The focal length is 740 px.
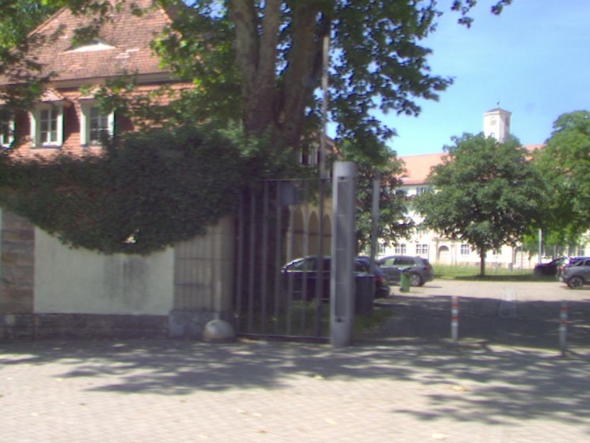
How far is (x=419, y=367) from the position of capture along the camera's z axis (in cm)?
1052

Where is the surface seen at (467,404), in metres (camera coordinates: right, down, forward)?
(1.78, 1.83, 7.73)

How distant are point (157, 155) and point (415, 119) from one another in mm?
9339

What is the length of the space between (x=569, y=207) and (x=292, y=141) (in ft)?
157

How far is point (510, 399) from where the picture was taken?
8143mm

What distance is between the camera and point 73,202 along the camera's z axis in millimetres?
13264

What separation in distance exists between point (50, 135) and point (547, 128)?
44705 mm

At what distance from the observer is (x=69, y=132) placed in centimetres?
2635

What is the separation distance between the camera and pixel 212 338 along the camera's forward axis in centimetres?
1261

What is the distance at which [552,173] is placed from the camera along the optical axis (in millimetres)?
57950

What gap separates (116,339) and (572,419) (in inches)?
331

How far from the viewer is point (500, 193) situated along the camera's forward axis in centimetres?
5042

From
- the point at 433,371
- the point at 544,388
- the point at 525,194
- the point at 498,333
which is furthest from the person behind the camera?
the point at 525,194

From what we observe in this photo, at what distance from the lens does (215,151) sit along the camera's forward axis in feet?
42.2

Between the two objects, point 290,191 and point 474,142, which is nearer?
point 290,191

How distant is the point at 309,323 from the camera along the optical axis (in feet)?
49.4

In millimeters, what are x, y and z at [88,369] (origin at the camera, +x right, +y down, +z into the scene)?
(-2785, 1913, 9758)

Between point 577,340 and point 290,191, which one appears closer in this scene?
point 290,191

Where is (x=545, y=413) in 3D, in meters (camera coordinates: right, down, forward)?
(2.48, 1.83, 7.49)

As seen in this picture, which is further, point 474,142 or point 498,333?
point 474,142

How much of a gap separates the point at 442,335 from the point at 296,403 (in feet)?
25.5

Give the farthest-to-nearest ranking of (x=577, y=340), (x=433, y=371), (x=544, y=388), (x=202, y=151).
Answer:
(x=577, y=340)
(x=202, y=151)
(x=433, y=371)
(x=544, y=388)

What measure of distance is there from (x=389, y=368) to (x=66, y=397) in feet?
14.9
